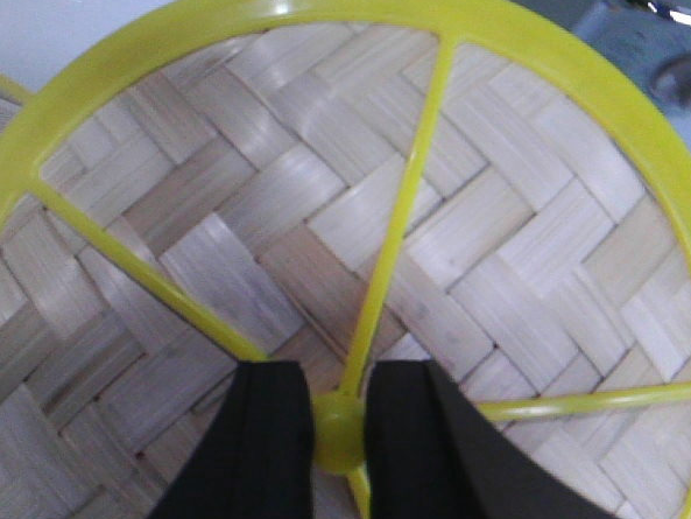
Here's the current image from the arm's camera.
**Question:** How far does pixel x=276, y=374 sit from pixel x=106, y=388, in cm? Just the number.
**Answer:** 4.7

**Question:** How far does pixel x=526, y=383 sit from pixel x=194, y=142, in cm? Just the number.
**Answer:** 9.8

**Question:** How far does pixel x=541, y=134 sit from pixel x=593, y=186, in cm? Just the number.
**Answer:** 1.9

